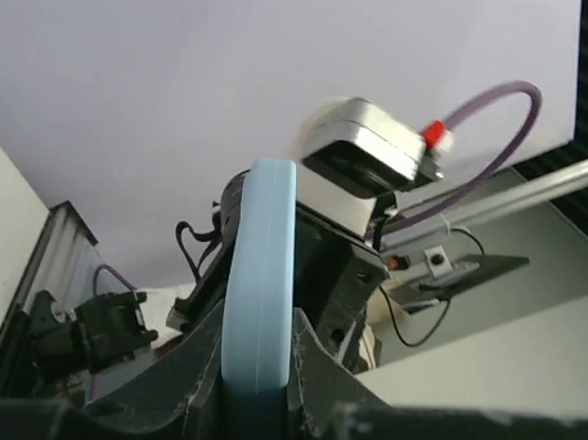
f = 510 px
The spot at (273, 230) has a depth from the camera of 11 cm.
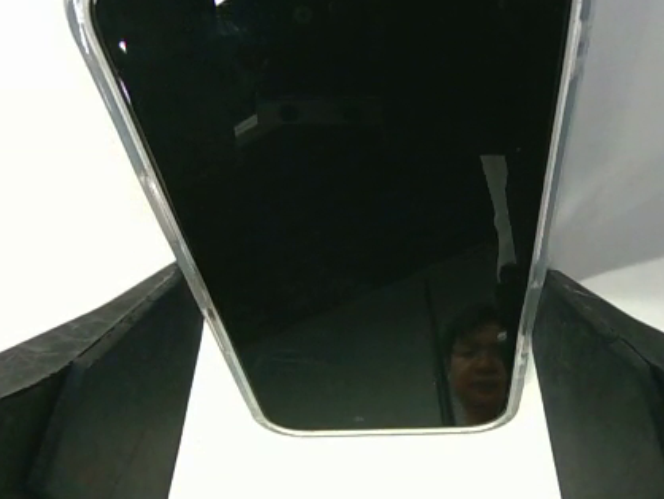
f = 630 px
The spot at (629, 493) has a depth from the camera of 9 cm.
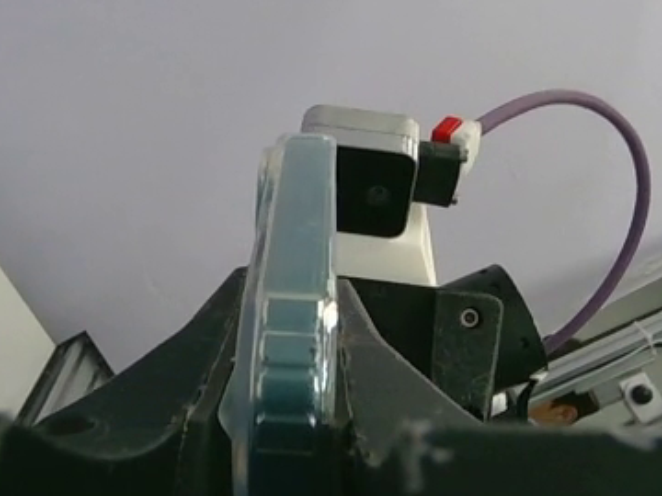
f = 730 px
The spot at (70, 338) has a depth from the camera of 83 cm.
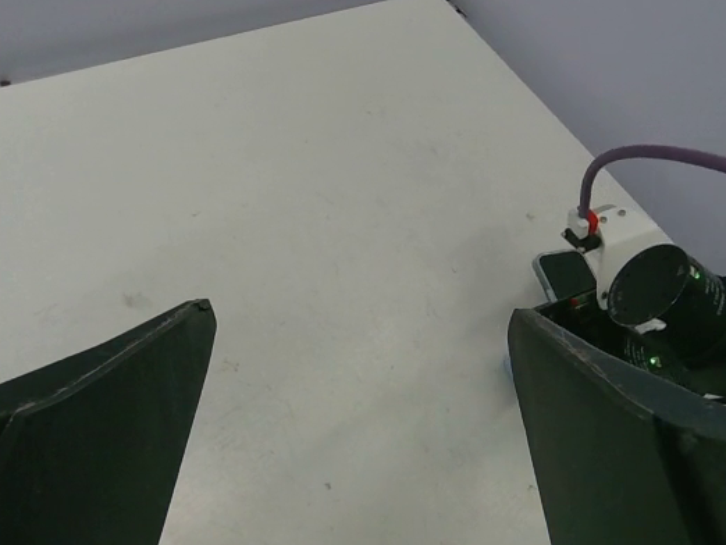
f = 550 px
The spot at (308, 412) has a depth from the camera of 47 cm.
